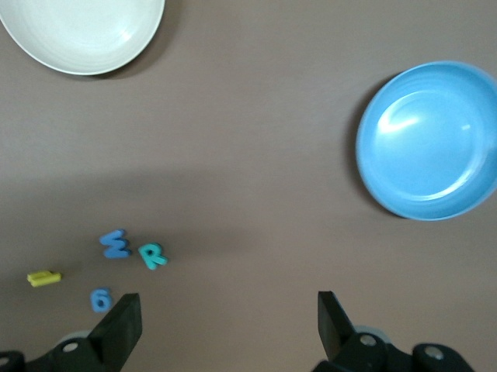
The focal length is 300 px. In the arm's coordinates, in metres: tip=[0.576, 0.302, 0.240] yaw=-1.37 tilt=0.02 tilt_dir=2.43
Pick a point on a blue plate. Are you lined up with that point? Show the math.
Blue plate: at (427, 149)
Spot straight below the gripper: (243, 207)
Offset right in the image ≈ 0.242 m
Offset up in the image ≈ 0.076 m
Image right, in the arm's axes = (cos(yaw), sin(yaw)) = (cos(-1.37), sin(-1.37)) = (0.199, -0.980)
Image up, in the arm's axes = (-sin(yaw), cos(yaw)) = (0.980, 0.199)
Move = offset right · image right + offset up · image up = 0.242 · (0.199, -0.980) + 0.076 · (0.980, 0.199) = (0.123, -0.222) m
Goal = tip + move = (0.576, 0.302) + (0.123, -0.222) = (0.699, 0.080) m
Length of the move = √(0.123² + (-0.222)²) = 0.254 m
Lined up (within 0.02 m)? 0.254 ≥ 0.02, so no
